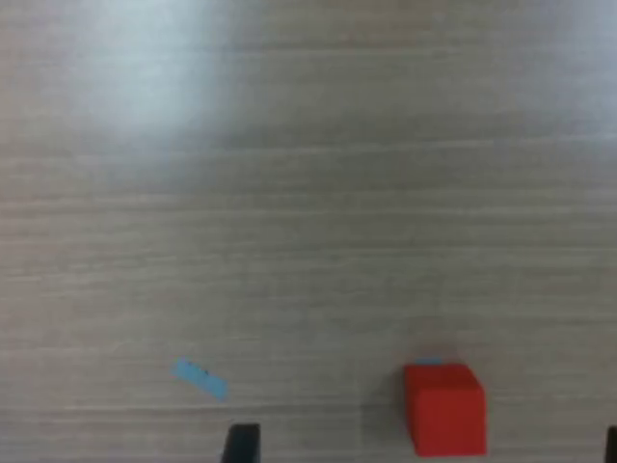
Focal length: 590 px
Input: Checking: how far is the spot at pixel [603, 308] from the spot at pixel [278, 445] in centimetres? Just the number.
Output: 14.0
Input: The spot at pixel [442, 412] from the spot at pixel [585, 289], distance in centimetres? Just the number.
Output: 7.7
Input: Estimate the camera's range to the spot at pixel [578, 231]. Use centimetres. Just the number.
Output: 23.1
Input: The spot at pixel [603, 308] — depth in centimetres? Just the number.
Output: 23.4
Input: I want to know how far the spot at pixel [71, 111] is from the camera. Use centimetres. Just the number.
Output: 22.9
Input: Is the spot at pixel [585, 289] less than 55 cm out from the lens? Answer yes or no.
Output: Yes
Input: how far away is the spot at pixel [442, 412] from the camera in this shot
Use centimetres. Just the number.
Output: 21.1
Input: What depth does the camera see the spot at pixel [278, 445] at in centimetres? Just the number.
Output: 24.1
